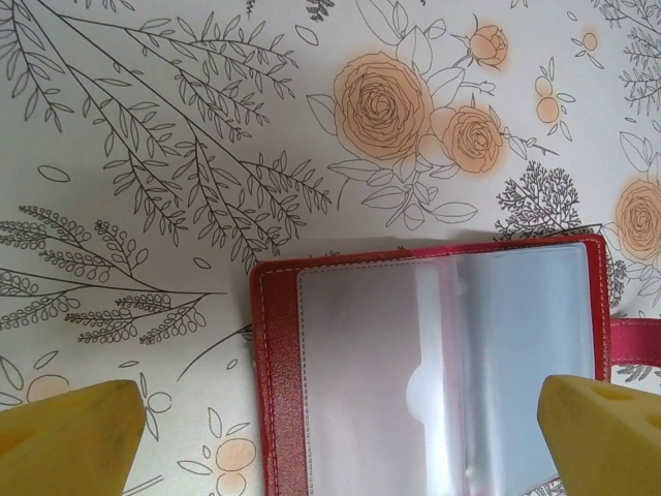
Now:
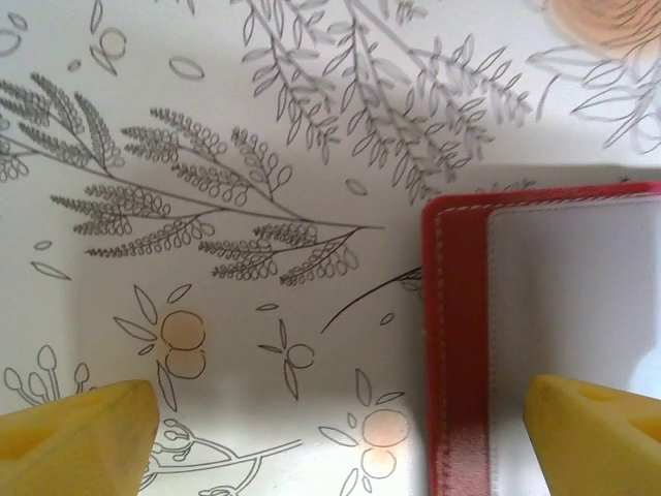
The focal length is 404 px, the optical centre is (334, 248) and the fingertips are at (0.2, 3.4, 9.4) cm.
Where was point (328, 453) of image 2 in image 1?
[187, 484]
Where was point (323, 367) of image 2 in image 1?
[180, 409]
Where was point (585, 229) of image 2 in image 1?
[368, 283]
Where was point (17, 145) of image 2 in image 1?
out of view
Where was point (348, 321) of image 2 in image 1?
[199, 369]
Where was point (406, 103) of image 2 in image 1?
[239, 199]
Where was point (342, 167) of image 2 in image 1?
[190, 248]
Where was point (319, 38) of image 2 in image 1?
[168, 152]
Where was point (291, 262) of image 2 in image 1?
[149, 325]
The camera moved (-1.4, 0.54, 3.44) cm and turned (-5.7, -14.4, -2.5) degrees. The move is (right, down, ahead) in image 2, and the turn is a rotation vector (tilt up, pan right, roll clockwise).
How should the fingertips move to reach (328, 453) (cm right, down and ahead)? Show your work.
In image 1: (187, 484)
Lens distortion: small
Without the rotation = (187, 484) rotated by (5.7, 14.4, 2.5) degrees = (291, 418)
Disparity in x = 291 - 328 = -37 px
Pixels from centre = 291 - 334 = -43 px
Depth = (focal length × move right - pixels from centre × move ahead) / disparity = (404 × (-1.4) - (-43) × 3.44) / (-37) = (-565.6 - (-147.92)) / (-37) = -417.68 / (-37) = 11.3 cm
Right of the camera = (x - centre x) × depth / focal length = (328 - 334) × 11.3 / 404 = -0.2 cm
Down from the camera = (y - centre y) × depth / focal length = (453 - 248) × 11.3 / 404 = 5.7 cm
From the fingertips = (right, down, depth) - fingertips = (-0.2, 5.7, 11.3) - (0.2, 3.4, 9.4) = (-0.4, 2.3, 1.9) cm
Is that point where the fingertips would close? no
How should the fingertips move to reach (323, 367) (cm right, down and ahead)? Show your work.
In image 1: (180, 409)
Lens distortion: small
Without the rotation = (180, 409) rotated by (5.7, 14.4, 2.5) degrees = (286, 352)
Disparity in x = 286 - 323 = -37 px
Pixels from centre = 286 - 334 = -48 px
Depth = (focal length × move right - pixels from centre × move ahead) / disparity = (404 × (-1.4) - (-48) × 3.44) / (-37) = (-565.6 - (-165.12)) / (-37) = -400.48 / (-37) = 10.8 cm
Right of the camera = (x - centre x) × depth / focal length = (323 - 334) × 10.8 / 404 = -0.3 cm
Down from the camera = (y - centre y) × depth / focal length = (367 - 248) × 10.8 / 404 = 3.2 cm
From the fingertips = (right, down, depth) - fingertips = (-0.3, 3.2, 10.8) - (0.2, 3.4, 9.4) = (-0.5, -0.2, 1.4) cm
Is that point where the fingertips would close? maybe
